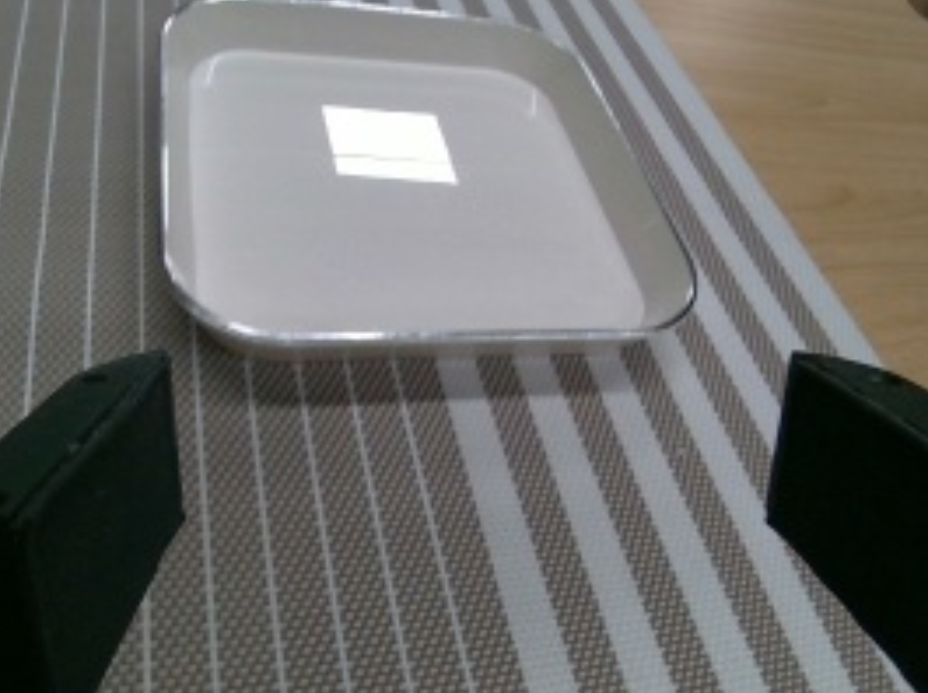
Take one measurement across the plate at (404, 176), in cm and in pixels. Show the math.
Actual size ≈ 15.2 cm
Opposite edges: (162, 176), (642, 176)
Apparent size = 642 − 162 = 480 px
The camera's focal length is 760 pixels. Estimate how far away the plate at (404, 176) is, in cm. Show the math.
Distance from the camera = focal length × actual size / apparent size = 760 × 15.2 / 480 = 24.1 cm
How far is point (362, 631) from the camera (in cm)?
16.0
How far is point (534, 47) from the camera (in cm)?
28.8
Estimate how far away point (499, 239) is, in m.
0.24
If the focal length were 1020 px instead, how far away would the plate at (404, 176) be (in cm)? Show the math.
Distance from the camera = focal length × actual size / apparent size = 1020 × 15.2 / 480 = 32.3 cm
